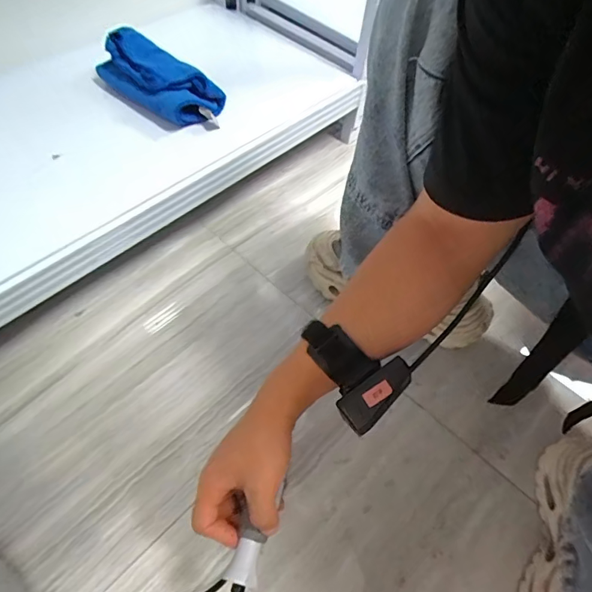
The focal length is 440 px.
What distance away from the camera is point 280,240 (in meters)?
0.746

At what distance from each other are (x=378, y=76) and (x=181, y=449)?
0.463 m

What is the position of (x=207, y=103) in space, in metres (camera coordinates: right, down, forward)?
(-0.132, -0.287, 0.662)

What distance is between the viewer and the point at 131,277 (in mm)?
678

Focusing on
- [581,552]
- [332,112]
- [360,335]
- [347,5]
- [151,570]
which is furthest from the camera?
[347,5]

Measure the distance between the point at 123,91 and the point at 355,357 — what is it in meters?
0.571

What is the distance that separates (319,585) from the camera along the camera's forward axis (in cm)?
47.5

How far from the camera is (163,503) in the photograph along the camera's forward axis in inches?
20.08

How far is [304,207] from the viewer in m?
0.793

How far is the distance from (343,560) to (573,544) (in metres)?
0.230

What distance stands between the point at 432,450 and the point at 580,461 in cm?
16.4

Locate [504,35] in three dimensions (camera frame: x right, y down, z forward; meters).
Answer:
(0.110, -0.137, 0.234)

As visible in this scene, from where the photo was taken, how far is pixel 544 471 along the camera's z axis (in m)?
0.540

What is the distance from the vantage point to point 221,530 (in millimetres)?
366

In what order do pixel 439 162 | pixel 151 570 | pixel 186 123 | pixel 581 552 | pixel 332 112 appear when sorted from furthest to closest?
1. pixel 332 112
2. pixel 186 123
3. pixel 151 570
4. pixel 581 552
5. pixel 439 162

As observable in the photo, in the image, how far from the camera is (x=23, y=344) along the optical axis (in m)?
0.605

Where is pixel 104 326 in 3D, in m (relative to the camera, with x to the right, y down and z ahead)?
(-0.273, 0.044, 0.630)

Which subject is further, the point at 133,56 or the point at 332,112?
the point at 332,112

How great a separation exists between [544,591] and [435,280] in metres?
0.364

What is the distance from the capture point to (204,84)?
67.3cm

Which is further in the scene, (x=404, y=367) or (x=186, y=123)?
(x=186, y=123)

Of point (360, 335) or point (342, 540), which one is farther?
point (342, 540)

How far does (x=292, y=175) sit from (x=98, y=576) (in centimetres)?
67.2
